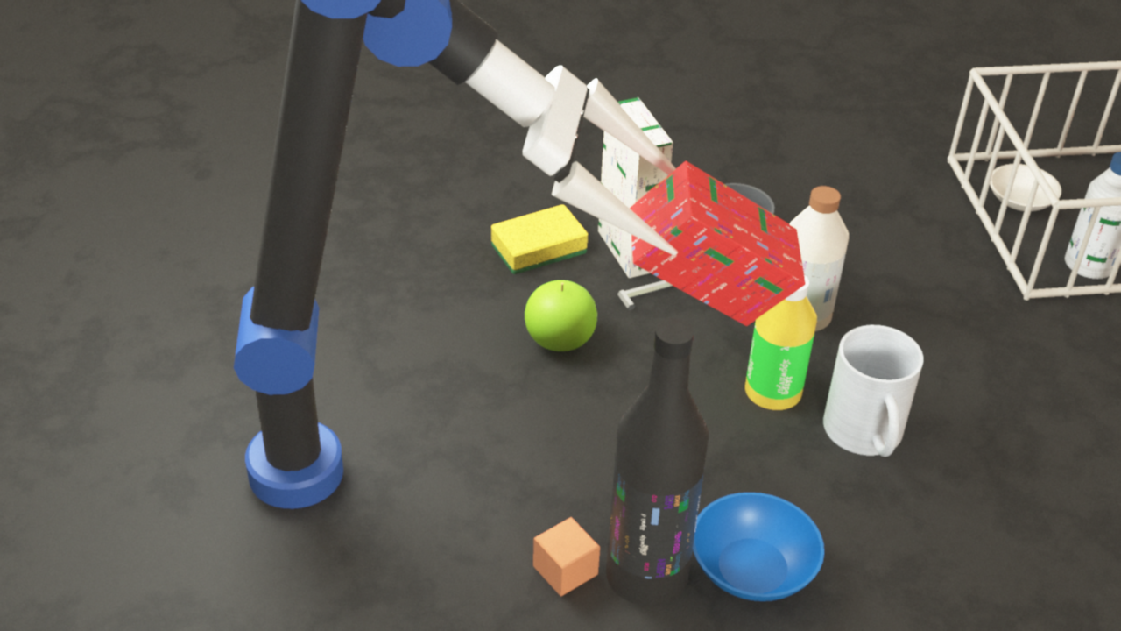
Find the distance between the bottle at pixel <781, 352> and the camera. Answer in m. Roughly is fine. 1.4 meters or so.
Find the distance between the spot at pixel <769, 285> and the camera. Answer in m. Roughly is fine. 1.2 meters or so.
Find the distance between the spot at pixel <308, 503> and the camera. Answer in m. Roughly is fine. 1.4 meters or so.
